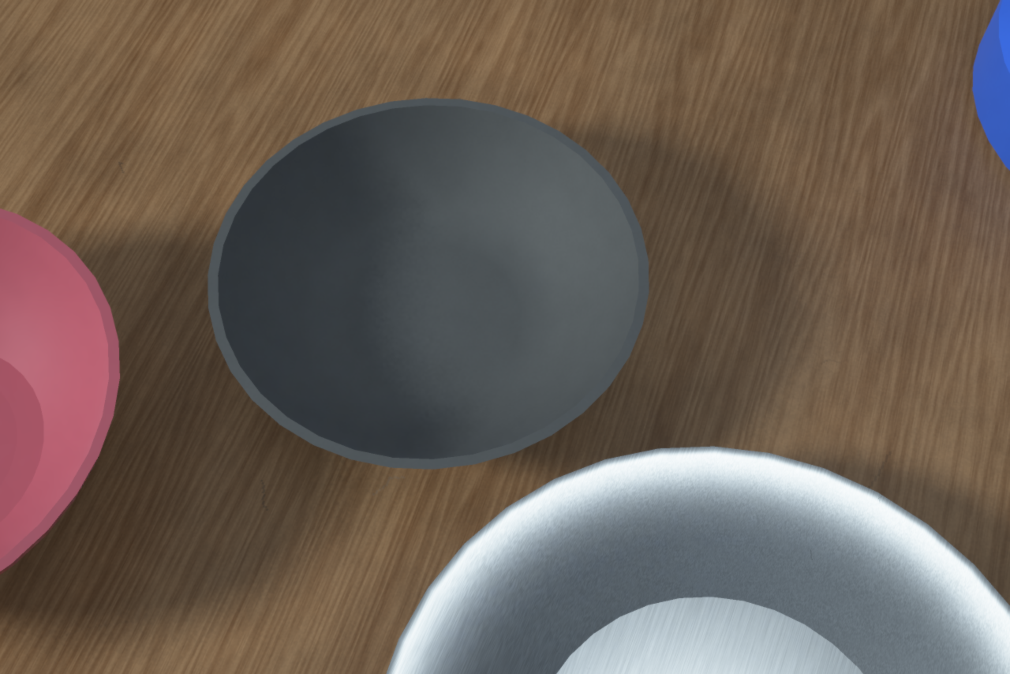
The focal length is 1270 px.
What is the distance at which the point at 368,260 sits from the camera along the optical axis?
16.14 inches

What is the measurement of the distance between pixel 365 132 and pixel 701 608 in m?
0.181

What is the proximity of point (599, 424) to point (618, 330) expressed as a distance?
1.25 inches

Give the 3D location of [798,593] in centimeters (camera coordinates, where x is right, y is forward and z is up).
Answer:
(8.2, 35.2, -7.1)

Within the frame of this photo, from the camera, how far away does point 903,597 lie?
0.345m

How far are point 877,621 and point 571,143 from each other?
16.9 cm

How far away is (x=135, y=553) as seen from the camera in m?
0.364

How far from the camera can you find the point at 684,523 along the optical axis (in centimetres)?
35.6

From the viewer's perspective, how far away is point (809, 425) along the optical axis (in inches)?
15.18

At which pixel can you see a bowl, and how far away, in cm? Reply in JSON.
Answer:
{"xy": [428, 283], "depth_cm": 40.6}

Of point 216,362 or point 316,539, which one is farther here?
point 216,362

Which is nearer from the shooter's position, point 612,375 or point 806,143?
point 612,375

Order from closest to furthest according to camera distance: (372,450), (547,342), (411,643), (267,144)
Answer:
(411,643) → (372,450) → (547,342) → (267,144)

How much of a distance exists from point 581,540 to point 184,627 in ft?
0.373

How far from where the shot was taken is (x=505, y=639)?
0.341 m

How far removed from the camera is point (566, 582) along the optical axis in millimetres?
349

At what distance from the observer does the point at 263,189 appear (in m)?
0.392

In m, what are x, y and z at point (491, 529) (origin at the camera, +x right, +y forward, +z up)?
(-0.004, 0.347, -0.053)
